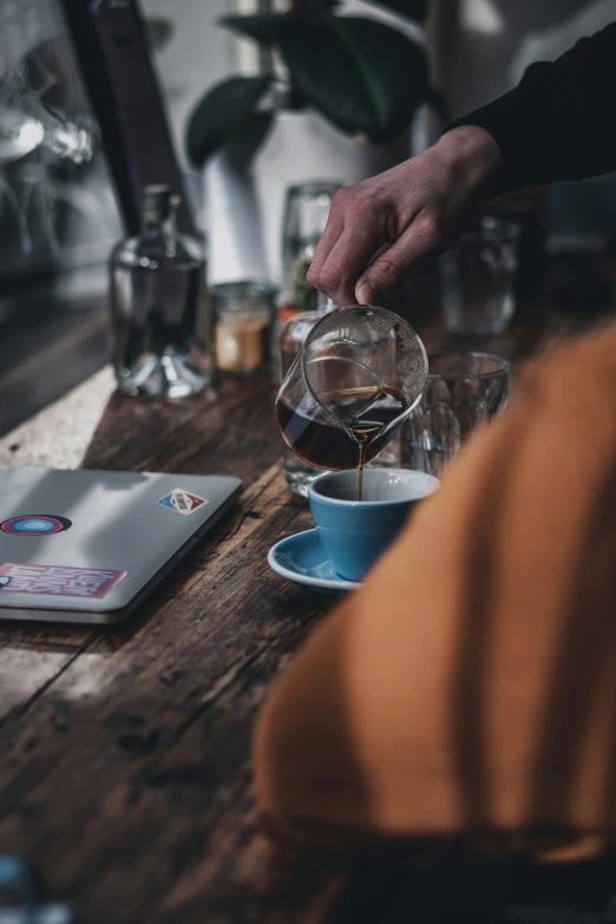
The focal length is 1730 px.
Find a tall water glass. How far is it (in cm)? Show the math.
Pixel: (454, 406)
Edge pixels: (413, 467), (489, 353)
Apparent size = √((489 - 413)² + (467 - 353)²) = 137 px
Real size ≈ 11.3 cm
Distance from the camera = focal length · real size / apparent size = 1730 · 11.3 / 137 = 142.7 cm
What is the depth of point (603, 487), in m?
0.931
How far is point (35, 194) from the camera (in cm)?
214.2
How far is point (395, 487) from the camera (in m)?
1.242
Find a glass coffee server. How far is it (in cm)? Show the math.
Pixel: (352, 386)
Edge pixels: (305, 462), (397, 315)
Apparent size = √((397 - 305)² + (462 - 315)²) = 173 px
Real size ≈ 13.4 cm
Distance from the camera = focal length · real size / apparent size = 1730 · 13.4 / 173 = 134.0 cm
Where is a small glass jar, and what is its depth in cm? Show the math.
Pixel: (243, 327)
Edge pixels: (243, 282), (243, 374)
Apparent size = 374 - 282 = 92 px
Real size ≈ 9.9 cm
Distance from the camera = focal length · real size / apparent size = 1730 · 9.9 / 92 = 186.2 cm
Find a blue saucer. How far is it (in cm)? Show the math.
Pixel: (307, 563)
Edge pixels: (274, 545), (354, 589)
Apparent size = √((354 - 274)² + (589 - 545)²) = 91 px
Real size ≈ 6.5 cm
Distance from the camera = focal length · real size / apparent size = 1730 · 6.5 / 91 = 123.6 cm
